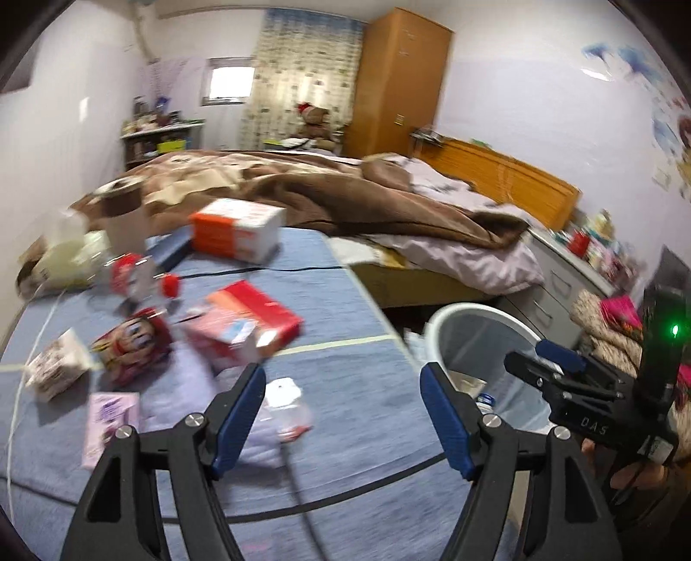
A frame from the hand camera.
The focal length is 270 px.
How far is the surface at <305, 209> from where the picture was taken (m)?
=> 0.709 meters.
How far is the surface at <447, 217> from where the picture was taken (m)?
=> 0.804 meters.
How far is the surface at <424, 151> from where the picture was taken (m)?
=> 1.784 meters.
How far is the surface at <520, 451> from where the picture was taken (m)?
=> 0.060 meters.
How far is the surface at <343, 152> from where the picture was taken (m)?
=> 2.376 meters.
